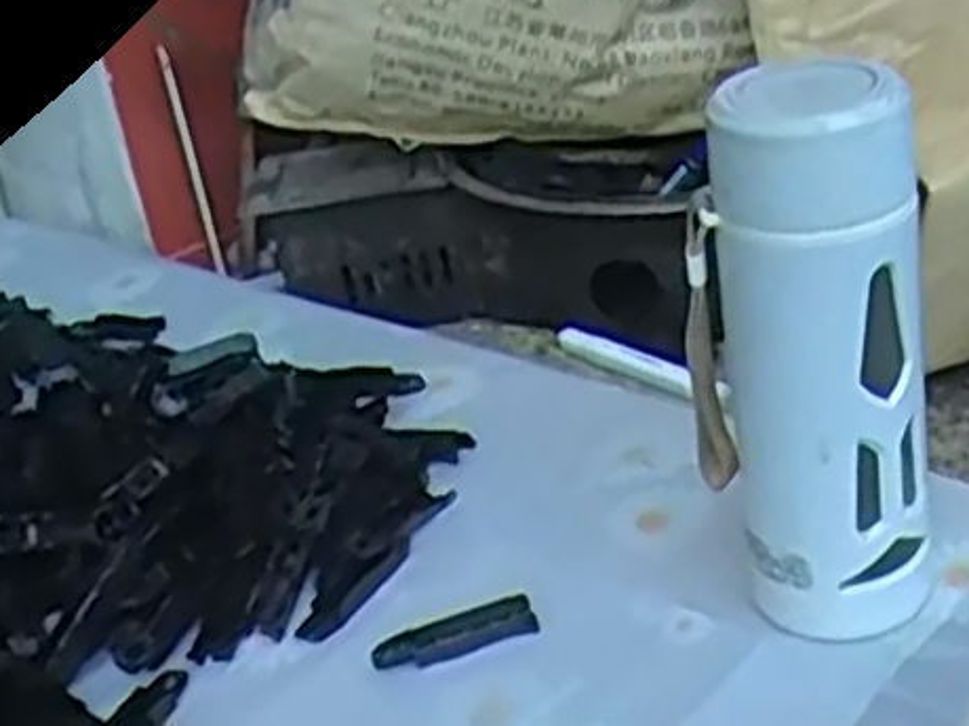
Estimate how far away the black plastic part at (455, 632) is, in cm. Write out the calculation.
Opposite edges: (372, 662), (532, 610)
Physical size ≈ 6.7 cm
Size in the image = √((532 - 372)² + (662 - 610)²) = 168 px
Focal length ≈ 1390 px
Depth = focal length · physical size / size in the image = 1390 · 6.7 / 168 = 55.4 cm
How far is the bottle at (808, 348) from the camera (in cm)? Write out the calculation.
Opposite edges: (801, 59), (820, 640)
Physical size ≈ 21.2 cm
Size in the image = √((820 - 801)² + (640 - 59)²) = 581 px
Depth = focal length · physical size / size in the image = 1390 · 21.2 / 581 = 50.7 cm
